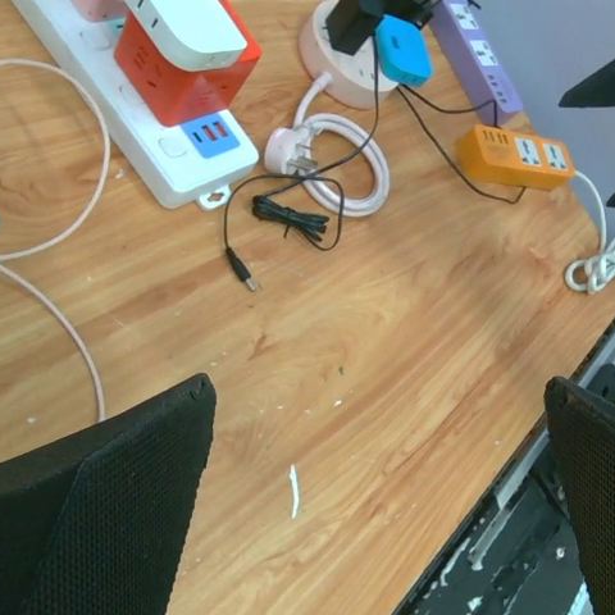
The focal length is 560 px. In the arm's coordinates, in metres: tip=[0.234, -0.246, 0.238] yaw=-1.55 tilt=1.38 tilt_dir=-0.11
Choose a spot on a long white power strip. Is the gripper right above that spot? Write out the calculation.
Long white power strip: at (190, 165)
Spot straight below the gripper: (161, 488)
Error right in the picture ≈ -0.029 m, ignoring height (the point only appears right of the landing spot because of the viewpoint)
Error up in the picture ≈ 0.202 m
Picture right, in the arm's axes = (cos(yaw), sin(yaw)) = (cos(-1.55), sin(-1.55)) = (0.021, -1.000)
Picture up, in the arm's axes = (-sin(yaw), cos(yaw)) = (1.000, 0.021)
Move = error right · picture right + error up · picture up = -0.029 · (0.021, -1.000) + 0.202 · (1.000, 0.021) = (0.201, 0.033) m
Goal = tip + move = (0.234, -0.246) + (0.201, 0.033) = (0.435, -0.213) m
Distance to move = √(0.201² + 0.033²) = 0.204 m
Lined up (within 0.02 m)? 0.204 ≥ 0.02, so no
